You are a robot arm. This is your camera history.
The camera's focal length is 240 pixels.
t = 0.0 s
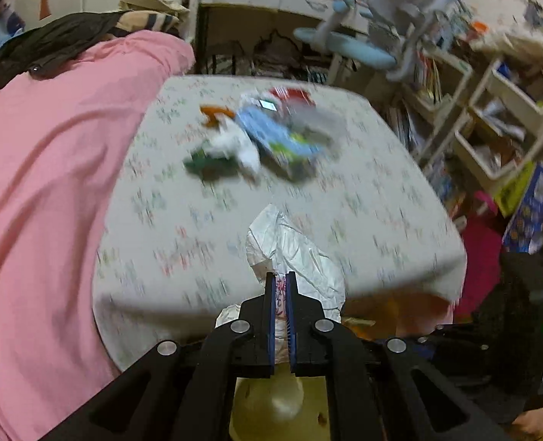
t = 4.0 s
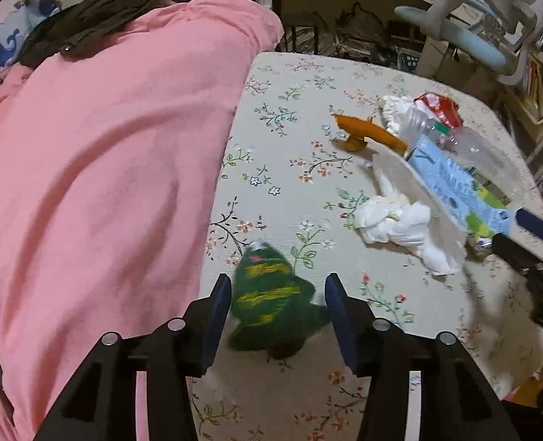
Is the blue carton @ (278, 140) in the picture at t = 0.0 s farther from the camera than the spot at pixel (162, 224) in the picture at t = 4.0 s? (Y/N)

Y.

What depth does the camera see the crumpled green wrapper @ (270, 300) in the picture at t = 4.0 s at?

11.5 centimeters.

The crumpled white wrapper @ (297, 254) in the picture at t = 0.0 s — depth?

13.6 centimeters.

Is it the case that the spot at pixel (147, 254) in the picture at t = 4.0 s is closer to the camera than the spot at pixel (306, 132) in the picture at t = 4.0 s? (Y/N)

Y.

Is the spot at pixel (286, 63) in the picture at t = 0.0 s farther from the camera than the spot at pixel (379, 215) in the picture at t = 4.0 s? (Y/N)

Y.

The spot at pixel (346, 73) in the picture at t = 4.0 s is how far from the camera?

29.0 centimeters.

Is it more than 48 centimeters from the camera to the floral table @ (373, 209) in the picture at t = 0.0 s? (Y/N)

N.

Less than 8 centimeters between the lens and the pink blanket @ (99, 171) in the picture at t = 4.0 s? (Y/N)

N.

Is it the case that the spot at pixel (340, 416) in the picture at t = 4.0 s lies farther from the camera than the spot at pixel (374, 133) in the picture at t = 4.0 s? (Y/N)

N.

